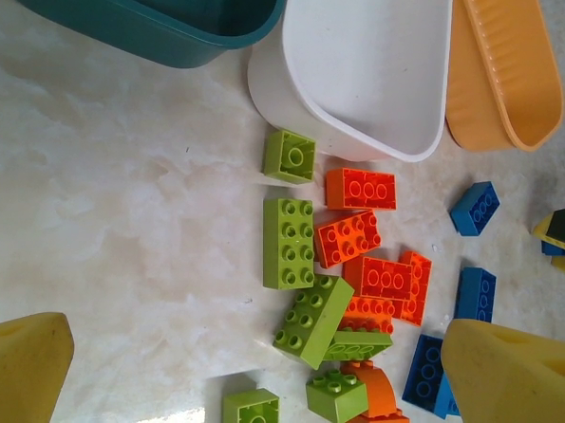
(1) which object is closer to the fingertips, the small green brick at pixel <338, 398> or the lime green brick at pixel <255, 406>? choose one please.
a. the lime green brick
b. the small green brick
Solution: a
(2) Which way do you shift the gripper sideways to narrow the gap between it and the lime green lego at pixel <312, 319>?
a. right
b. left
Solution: a
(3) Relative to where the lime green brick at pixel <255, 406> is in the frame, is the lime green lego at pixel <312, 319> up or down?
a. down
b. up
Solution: b
